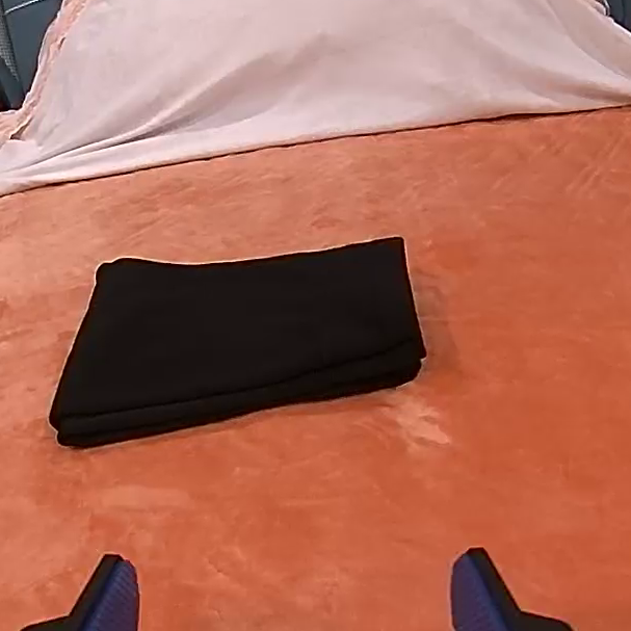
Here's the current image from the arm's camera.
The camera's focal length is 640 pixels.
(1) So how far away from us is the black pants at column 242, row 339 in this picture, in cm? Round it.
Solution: Maybe 52cm.
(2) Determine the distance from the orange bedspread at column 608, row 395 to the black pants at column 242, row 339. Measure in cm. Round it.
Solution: Somewhere around 30cm.
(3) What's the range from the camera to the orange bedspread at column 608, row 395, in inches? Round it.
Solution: Looks like 18in.
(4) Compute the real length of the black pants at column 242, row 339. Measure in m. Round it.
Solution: About 0.30m.
